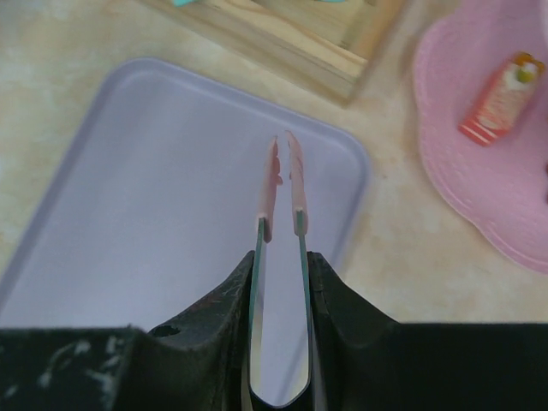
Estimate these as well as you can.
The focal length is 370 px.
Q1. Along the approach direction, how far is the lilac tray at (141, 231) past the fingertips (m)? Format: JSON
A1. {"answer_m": 0.086}

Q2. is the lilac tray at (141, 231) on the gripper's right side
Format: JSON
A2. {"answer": false}

